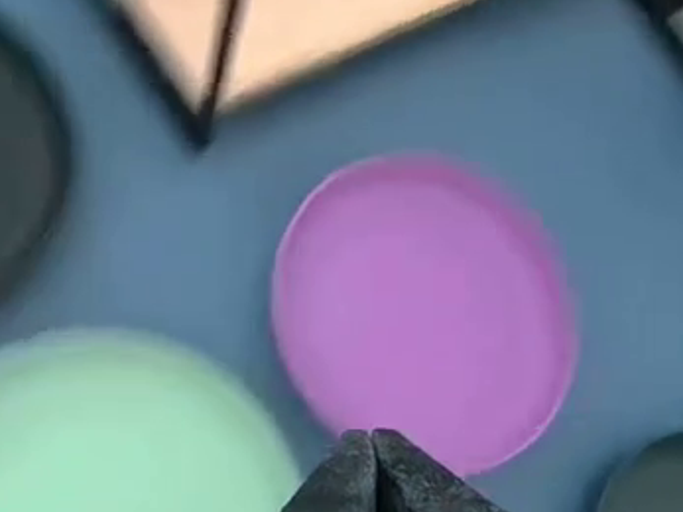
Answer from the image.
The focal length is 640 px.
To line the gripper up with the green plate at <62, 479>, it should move 13.0cm left and 10.7cm down.
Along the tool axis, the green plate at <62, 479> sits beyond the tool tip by 16.7cm.
